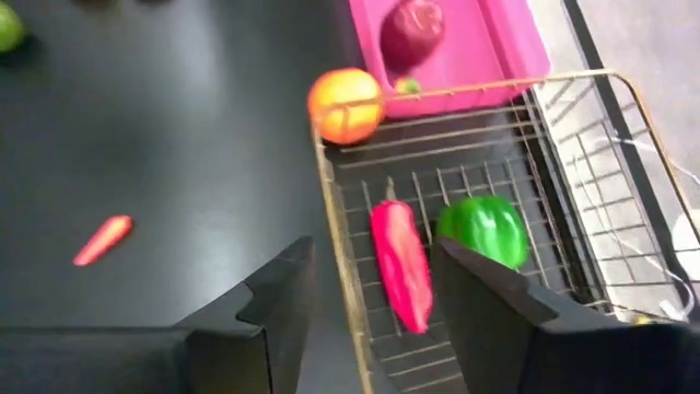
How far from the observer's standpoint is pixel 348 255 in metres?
0.356

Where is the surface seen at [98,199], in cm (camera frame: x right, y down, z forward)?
(-23.9, 0.5, 34.0)

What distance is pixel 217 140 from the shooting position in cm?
37.1

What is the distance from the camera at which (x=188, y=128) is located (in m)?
0.371

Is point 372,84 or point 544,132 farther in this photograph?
point 544,132

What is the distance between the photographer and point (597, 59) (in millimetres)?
1533

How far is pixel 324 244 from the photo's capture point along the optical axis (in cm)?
35.9

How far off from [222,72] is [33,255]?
0.251 m

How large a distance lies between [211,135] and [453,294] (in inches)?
13.40

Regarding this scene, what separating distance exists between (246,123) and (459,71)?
10.26 inches

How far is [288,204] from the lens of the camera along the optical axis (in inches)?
14.35

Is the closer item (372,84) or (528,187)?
(372,84)

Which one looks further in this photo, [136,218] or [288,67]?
[288,67]

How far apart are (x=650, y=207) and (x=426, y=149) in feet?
4.752

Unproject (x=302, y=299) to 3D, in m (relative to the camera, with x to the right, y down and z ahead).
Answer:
(-0.011, 0.025, 0.086)

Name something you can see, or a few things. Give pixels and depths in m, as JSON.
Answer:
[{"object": "green pepper", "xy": [485, 228], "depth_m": 0.309}, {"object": "dark red fruit", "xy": [410, 26], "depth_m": 0.354}, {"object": "red chilli", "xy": [399, 263], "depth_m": 0.334}]

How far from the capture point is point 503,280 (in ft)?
0.247

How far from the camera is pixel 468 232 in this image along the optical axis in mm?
311
